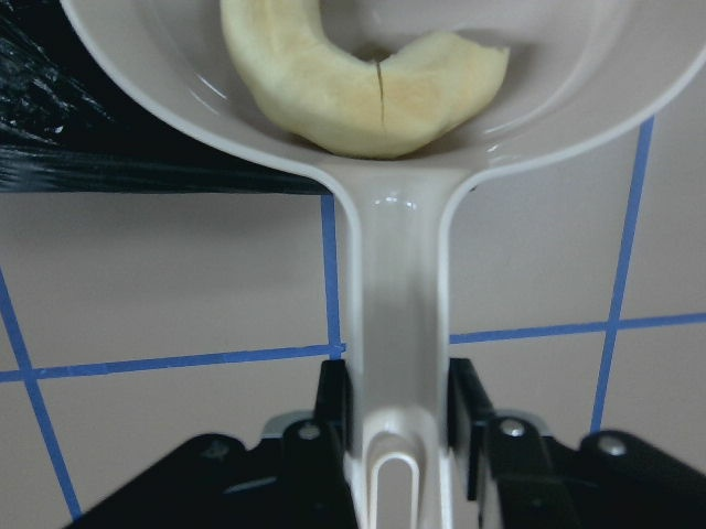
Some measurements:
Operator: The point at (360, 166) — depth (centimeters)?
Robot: 15.3 cm
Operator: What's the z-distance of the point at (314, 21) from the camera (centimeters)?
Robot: 17.0 cm
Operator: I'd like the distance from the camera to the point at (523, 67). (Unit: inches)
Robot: 7.9 in
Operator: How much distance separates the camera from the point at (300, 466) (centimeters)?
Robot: 9.5 cm
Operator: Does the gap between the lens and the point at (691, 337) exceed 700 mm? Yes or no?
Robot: no
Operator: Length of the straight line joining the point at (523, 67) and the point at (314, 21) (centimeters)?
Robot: 8.4 cm
